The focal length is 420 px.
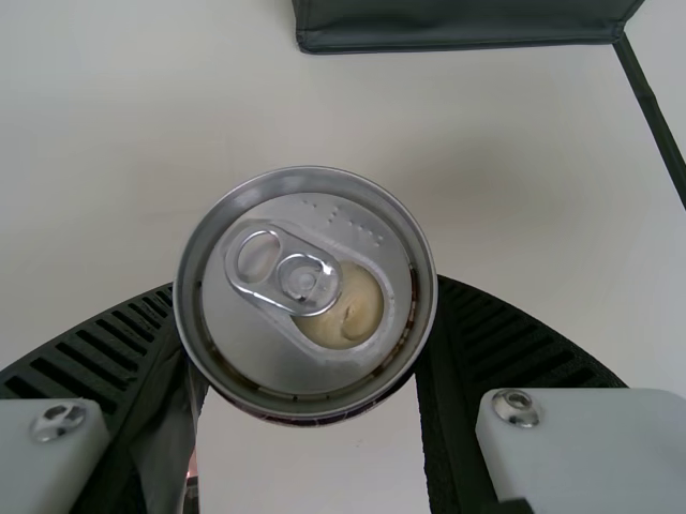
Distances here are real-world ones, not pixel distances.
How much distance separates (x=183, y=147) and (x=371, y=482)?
0.26 meters

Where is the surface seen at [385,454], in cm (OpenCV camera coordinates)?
(2.6, 12.4, 25.3)

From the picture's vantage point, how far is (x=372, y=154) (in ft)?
1.04

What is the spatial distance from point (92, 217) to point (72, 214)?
0.01 meters

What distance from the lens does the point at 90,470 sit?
0.212ft

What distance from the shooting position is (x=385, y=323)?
100mm

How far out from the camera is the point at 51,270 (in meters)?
0.26

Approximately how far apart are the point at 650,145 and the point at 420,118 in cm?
20.3

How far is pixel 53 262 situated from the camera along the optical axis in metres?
0.26

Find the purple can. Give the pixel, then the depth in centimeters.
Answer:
(306, 295), 9.8 centimeters

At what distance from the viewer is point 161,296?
0.11 meters

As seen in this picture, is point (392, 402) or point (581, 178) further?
point (581, 178)

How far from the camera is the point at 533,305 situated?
296mm

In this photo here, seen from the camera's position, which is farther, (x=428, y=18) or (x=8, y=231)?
(x=428, y=18)

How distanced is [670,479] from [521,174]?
0.992ft

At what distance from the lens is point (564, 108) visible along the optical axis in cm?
35.4

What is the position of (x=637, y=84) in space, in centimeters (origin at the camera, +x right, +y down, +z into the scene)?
(26.6, -15.1, 37.4)

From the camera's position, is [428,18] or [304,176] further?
[428,18]
